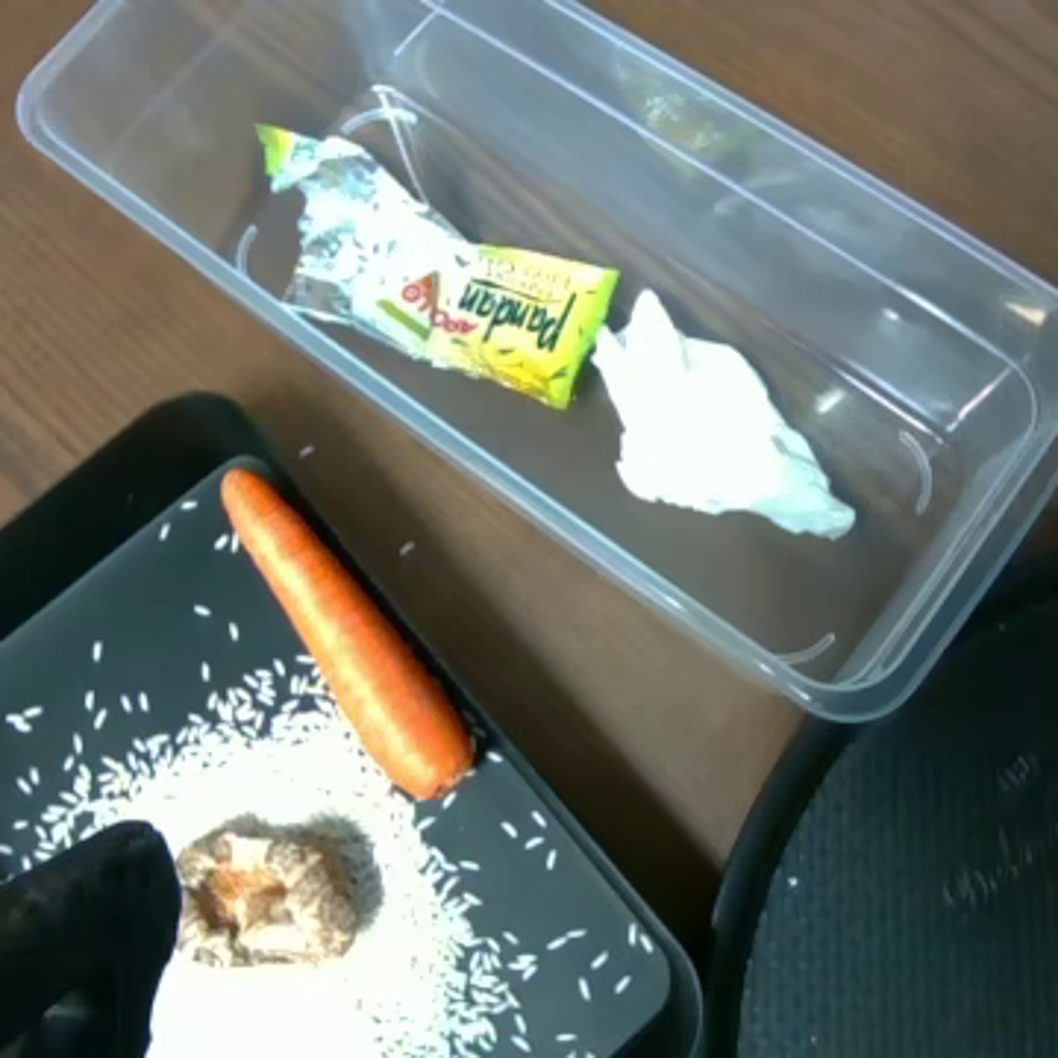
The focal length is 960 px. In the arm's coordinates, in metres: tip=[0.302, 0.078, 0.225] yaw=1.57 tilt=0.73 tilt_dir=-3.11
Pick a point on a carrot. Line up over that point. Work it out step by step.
Carrot: pixel (389, 695)
Going straight down, the gripper lands at: (639, 816)
Error right in the picture: about -0.080 m
Error up in the picture: about 0.038 m
Picture right, in the arm's axes = (cos(yaw), sin(yaw)) = (cos(1.57), sin(1.57)) = (0.001, 1.000)
Picture up, in the arm's axes = (-sin(yaw), cos(yaw)) = (-1.000, 0.001)
Move = error right * picture right + error up * picture up = -0.080 * (0.001, 1.000) + 0.038 * (-1.000, 0.001) = (-0.038, -0.080) m
New position = tip + move = (0.302, 0.078) + (-0.038, -0.080) = (0.264, -0.002) m
Length of the move = sqrt((-0.038)^2 + (-0.080)^2) = 0.089 m
Lined up already (within 0.02 m)? 0.089 >= 0.02, so no
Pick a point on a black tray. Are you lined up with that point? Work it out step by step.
Black tray: pixel (54, 577)
Going straight down, the gripper lands at: (639, 816)
Error right in the picture: about -0.210 m
Error up in the picture: about 0.080 m
Picture right, in the arm's axes = (cos(yaw), sin(yaw)) = (cos(1.57), sin(1.57)) = (0.001, 1.000)
Picture up, in the arm's axes = (-sin(yaw), cos(yaw)) = (-1.000, 0.001)
Move = error right * picture right + error up * picture up = -0.210 * (0.001, 1.000) + 0.080 * (-1.000, 0.001) = (-0.080, -0.210) m
New position = tip + move = (0.302, 0.078) + (-0.080, -0.210) = (0.222, -0.132) m
Length of the move = sqrt((-0.080)^2 + (-0.210)^2) = 0.225 m
Lined up (within 0.02 m)? 0.225 >= 0.02, so no
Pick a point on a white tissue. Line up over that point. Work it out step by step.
White tissue: pixel (715, 456)
Going straight down, the gripper lands at: (639, 816)
Error right in the picture: about 0.024 m
Error up in the picture: about 0.114 m
Picture right, in the arm's axes = (cos(yaw), sin(yaw)) = (cos(1.57), sin(1.57)) = (0.001, 1.000)
Picture up, in the arm's axes = (-sin(yaw), cos(yaw)) = (-1.000, 0.001)
Move = error right * picture right + error up * picture up = 0.024 * (0.001, 1.000) + 0.114 * (-1.000, 0.001) = (-0.114, 0.024) m
New position = tip + move = (0.302, 0.078) + (-0.114, 0.024) = (0.188, 0.102) m
Length of the move = sqrt((-0.114)^2 + 0.024^2) = 0.116 m
Lined up already (within 0.02 m)? 0.116 >= 0.02, so no
